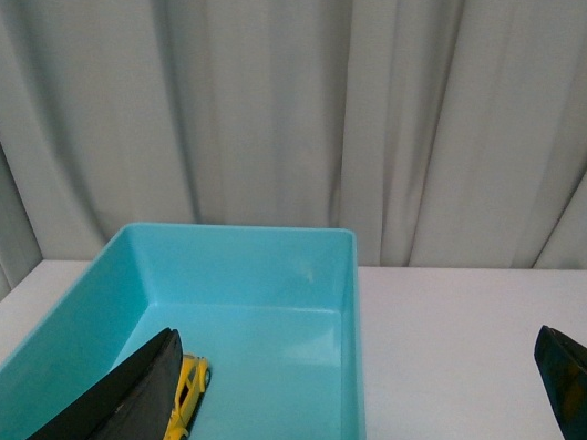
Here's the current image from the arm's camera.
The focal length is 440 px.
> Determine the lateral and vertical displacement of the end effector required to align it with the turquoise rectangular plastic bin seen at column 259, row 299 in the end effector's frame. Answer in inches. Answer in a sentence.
To line the gripper up with the turquoise rectangular plastic bin seen at column 259, row 299 in its own frame, it should move 2.6 in to the left and 9.1 in down.
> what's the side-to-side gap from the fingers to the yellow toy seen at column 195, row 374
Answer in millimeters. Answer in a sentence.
The left/right gap between the gripper fingers and the yellow toy seen at column 195, row 374 measures 107 mm to the left.
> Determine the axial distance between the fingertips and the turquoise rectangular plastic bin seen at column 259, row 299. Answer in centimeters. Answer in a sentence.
Along where the gripper points, the separation between its tips and the turquoise rectangular plastic bin seen at column 259, row 299 is 31.1 cm.
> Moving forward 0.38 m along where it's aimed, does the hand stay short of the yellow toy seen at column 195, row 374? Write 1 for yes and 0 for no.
0
